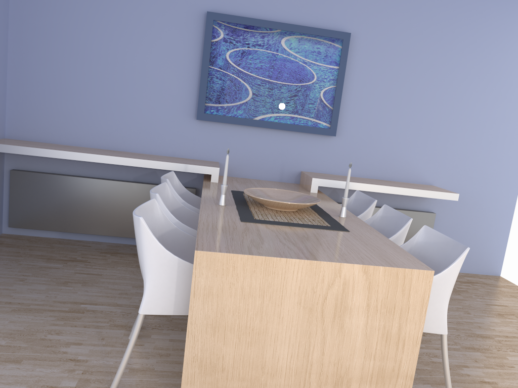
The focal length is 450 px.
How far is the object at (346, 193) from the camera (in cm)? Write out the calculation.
Opposite edges: (349, 163), (342, 217)
True size ~ 33.9 cm
Size in the image = sqrt((349 - 342)**2 + (217 - 163)**2) = 54 px
Distance from the camera = focal length * true size / size in the image = 450 * 33.9 / 54 = 282.5 cm
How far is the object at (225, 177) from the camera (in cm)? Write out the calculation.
Opposite edges: (227, 149), (222, 205)
True size ~ 34.5 cm
Size in the image = sqrt((227 - 222)**2 + (205 - 149)**2) = 56 px
Distance from the camera = focal length * true size / size in the image = 450 * 34.5 / 56 = 277.2 cm
